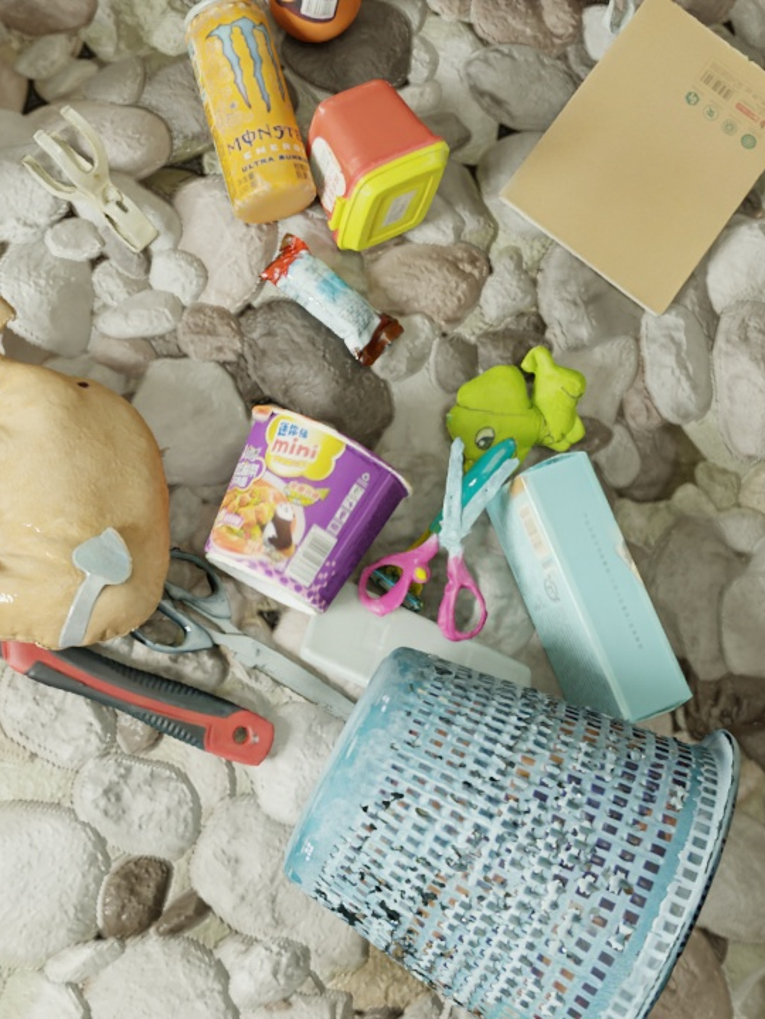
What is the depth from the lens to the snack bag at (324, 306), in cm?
87.8
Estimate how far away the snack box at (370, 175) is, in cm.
87.3
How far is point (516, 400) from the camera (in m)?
0.866
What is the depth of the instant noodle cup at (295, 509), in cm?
80.3
